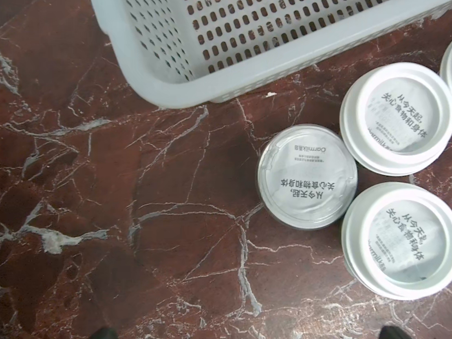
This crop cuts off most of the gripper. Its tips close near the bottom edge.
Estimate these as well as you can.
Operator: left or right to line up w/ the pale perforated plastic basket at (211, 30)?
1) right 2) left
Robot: 2
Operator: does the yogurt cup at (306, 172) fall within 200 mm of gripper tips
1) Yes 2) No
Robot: 1
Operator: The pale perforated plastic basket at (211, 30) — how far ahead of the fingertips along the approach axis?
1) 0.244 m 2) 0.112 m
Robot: 1
